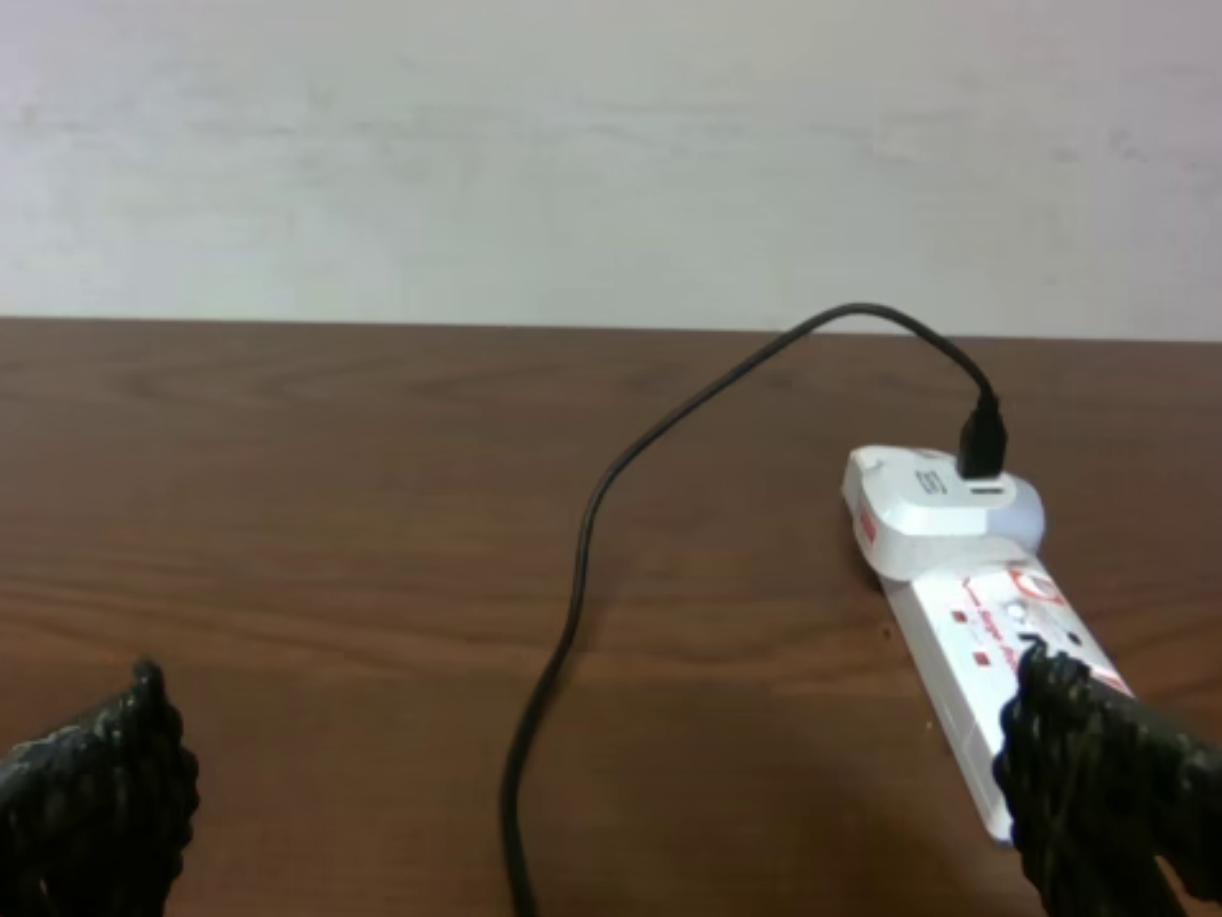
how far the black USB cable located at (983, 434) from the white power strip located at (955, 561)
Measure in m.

0.053 m

